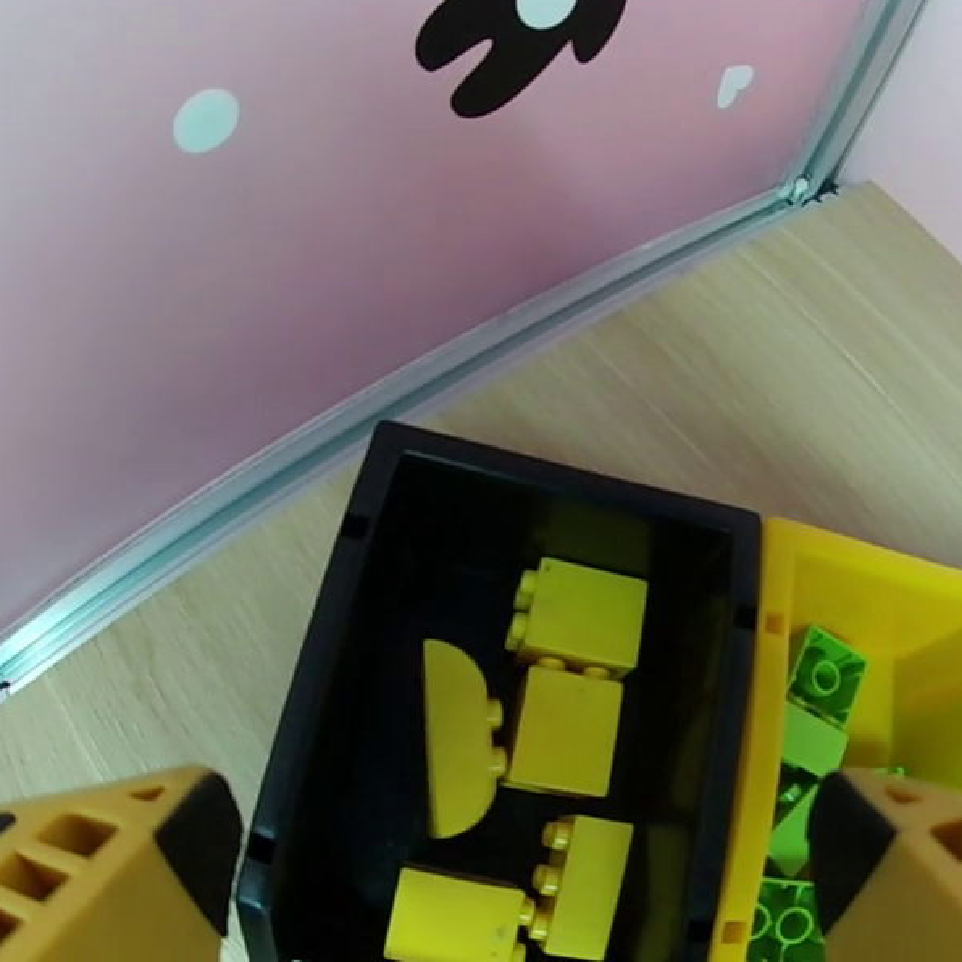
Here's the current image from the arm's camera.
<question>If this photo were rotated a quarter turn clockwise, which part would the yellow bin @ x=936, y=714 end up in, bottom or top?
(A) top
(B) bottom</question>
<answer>B</answer>
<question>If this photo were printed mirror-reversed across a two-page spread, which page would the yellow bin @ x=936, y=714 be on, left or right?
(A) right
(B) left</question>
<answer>B</answer>
